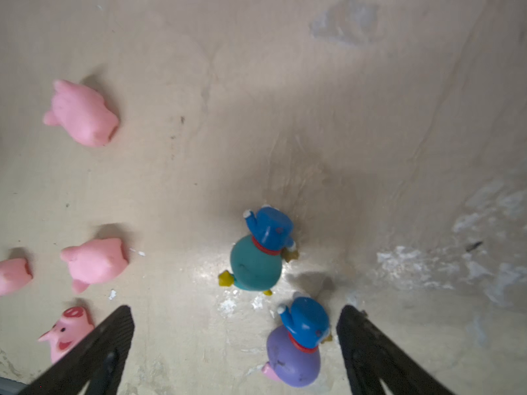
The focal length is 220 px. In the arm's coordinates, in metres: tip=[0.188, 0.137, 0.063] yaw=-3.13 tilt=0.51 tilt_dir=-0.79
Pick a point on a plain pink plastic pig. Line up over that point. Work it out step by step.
Plain pink plastic pig: pixel (78, 111)
Going straight down, the gripper lands at: (251, 290)
Error right in the image ≈ -0.115 m
Error up in the image ≈ 0.094 m
Image right, in the arm's axes = (cos(yaw), sin(yaw)) = (cos(-3.13), sin(-3.13)) = (-1.000, -0.012)
Image up, in the arm's axes = (-sin(yaw), cos(yaw)) = (0.012, -1.000)
Move = error right · image right + error up · image up = -0.115 · (-1.000, -0.012) + 0.094 · (0.012, -1.000) = (0.116, -0.093) m
Goal = tip + move = (0.188, 0.137) + (0.116, -0.093) = (0.304, 0.044) m
Length of the move = √(0.116² + (-0.093)²) = 0.149 m
Lined up to begin with (within 0.02 m)? 0.149 ≥ 0.02, so no
